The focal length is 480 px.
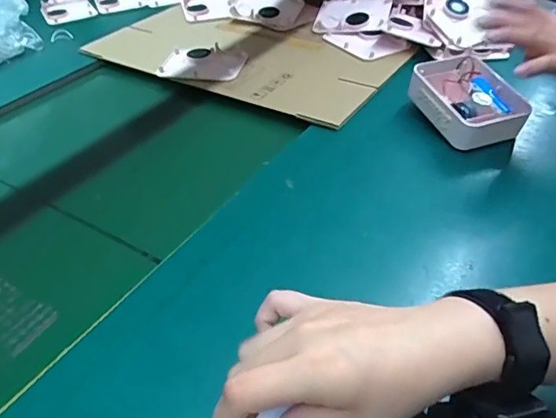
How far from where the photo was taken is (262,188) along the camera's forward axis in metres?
0.518

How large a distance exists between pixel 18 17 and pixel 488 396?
89.7 cm

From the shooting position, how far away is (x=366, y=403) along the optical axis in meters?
0.226

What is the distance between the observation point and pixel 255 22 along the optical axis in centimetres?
85.4

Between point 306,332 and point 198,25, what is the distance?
75.1 cm

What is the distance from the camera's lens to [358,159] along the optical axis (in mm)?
546

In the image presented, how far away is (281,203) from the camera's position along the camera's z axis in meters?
0.495

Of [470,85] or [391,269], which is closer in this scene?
[391,269]

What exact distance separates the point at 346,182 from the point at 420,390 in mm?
311

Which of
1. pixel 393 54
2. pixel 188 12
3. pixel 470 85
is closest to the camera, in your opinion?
pixel 470 85

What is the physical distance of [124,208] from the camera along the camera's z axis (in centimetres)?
51.4

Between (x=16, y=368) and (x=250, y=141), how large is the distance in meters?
0.353

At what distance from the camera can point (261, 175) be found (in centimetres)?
54.4

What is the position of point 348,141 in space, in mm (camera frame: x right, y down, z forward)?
(83, -80, 567)

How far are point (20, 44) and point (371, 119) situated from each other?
60.6 cm

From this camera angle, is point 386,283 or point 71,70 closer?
point 386,283

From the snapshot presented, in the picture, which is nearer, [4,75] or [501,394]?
[501,394]

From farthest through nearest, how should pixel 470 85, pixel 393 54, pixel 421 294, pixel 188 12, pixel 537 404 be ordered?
pixel 188 12 → pixel 393 54 → pixel 470 85 → pixel 421 294 → pixel 537 404

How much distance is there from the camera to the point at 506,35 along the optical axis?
0.496 metres

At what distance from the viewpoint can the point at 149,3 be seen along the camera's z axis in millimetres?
987

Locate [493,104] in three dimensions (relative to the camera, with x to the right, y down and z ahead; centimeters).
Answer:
(25.6, -12.5, 57.2)

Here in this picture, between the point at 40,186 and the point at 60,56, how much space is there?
354 mm

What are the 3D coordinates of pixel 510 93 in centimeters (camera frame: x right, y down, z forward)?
(28.7, -14.3, 59.6)
